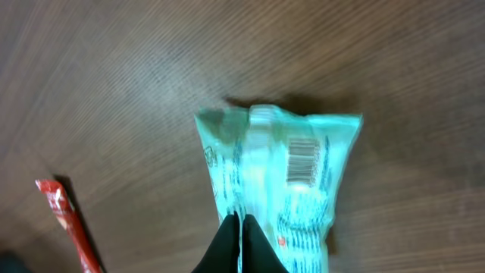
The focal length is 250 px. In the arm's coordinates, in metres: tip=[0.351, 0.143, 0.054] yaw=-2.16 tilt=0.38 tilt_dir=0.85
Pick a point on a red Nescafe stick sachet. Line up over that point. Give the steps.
Red Nescafe stick sachet: pixel (51, 188)
Spot straight below the gripper: (263, 183)
Offset right in the picture ~ -0.236 m
Offset up in the picture ~ -0.079 m
Picture right, in the arm's axes = (cos(yaw), sin(yaw)) = (cos(-2.16), sin(-2.16)) = (-0.556, -0.831)
Picture up, in the arm's axes = (-sin(yaw), cos(yaw)) = (0.831, -0.556)
Move = offset right * picture right + offset up * picture up = -0.236 * (-0.556, -0.831) + (-0.079) * (0.831, -0.556) = (0.066, 0.240) m
New position = tip + move = (0.351, 0.143) + (0.066, 0.240) = (0.417, 0.383) m
Length of the move = sqrt(0.066**2 + 0.240**2) = 0.249 m
Lined up before moving (within 0.02 m)? 0.249 >= 0.02, so no
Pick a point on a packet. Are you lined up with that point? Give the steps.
Packet: pixel (276, 151)
Spot straight below the gripper: (263, 183)
Offset right in the picture ~ 0.005 m
Offset up in the picture ~ 0.018 m
Picture right, in the arm's axes = (cos(yaw), sin(yaw)) = (cos(-2.16), sin(-2.16)) = (-0.556, -0.831)
Picture up, in the arm's axes = (-sin(yaw), cos(yaw)) = (0.831, -0.556)
Move = offset right * picture right + offset up * picture up = 0.005 * (-0.556, -0.831) + 0.018 * (0.831, -0.556) = (0.012, -0.014) m
New position = tip + move = (0.351, 0.143) + (0.012, -0.014) = (0.363, 0.129) m
Length of the move = sqrt(0.012**2 + (-0.014)**2) = 0.018 m
Lined up (within 0.02 m)? 0.018 < 0.02, so yes
